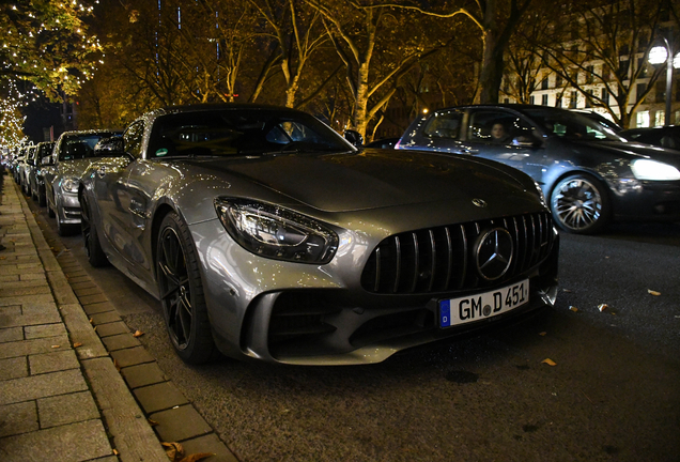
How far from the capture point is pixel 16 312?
4.23 metres

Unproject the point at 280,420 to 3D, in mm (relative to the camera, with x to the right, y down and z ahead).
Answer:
(-257, 821, 2631)

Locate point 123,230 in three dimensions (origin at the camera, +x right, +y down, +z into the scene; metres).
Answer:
(-1.55, 0.00, 4.34)

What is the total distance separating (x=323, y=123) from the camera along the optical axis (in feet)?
15.7

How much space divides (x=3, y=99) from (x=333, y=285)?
3117cm

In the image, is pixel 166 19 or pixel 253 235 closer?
pixel 253 235

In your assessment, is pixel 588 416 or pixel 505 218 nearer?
pixel 588 416

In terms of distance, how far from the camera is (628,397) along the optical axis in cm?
268

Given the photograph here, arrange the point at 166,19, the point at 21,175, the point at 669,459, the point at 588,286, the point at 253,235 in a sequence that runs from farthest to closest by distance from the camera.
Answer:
the point at 166,19, the point at 21,175, the point at 588,286, the point at 253,235, the point at 669,459

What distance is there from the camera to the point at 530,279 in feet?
10.7

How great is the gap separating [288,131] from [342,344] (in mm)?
2217

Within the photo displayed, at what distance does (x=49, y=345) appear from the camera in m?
3.48

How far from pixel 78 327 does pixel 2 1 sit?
469 centimetres

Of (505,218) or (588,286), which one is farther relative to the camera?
(588,286)

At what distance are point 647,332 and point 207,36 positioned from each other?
89.5ft

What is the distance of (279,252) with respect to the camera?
2.65 m

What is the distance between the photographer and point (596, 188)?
7.16 m

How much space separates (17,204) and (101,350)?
40.2 feet

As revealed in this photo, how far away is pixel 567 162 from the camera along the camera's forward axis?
734cm

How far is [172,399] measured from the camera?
9.43ft

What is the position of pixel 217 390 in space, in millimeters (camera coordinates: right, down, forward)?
(-595, 777, 2959)

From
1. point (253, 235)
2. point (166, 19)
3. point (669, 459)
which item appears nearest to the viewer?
point (669, 459)

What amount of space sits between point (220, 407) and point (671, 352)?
2.34m
